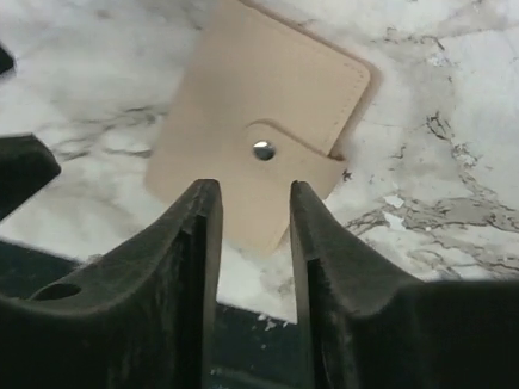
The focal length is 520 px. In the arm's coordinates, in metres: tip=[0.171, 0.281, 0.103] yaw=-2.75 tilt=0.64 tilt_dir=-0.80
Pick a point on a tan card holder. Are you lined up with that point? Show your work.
Tan card holder: pixel (271, 94)
Where the gripper would land if it went straight down: (317, 112)
Gap right in the image ≈ -0.022 m
Gap up in the image ≈ 0.007 m
Image right, in the arm's axes = (cos(yaw), sin(yaw)) = (cos(-2.75), sin(-2.75)) = (-0.924, -0.382)
Image up, in the arm's axes = (-sin(yaw), cos(yaw)) = (0.382, -0.924)
Move = gap right · image right + gap up · image up = -0.022 · (-0.924, -0.382) + 0.007 · (0.382, -0.924) = (0.023, 0.002) m
New position = tip + move = (0.171, 0.281) + (0.023, 0.002) = (0.194, 0.283) m
Length of the move = √(0.023² + 0.002²) = 0.023 m
Lined up (within 0.02 m)? 0.023 ≥ 0.02, so no
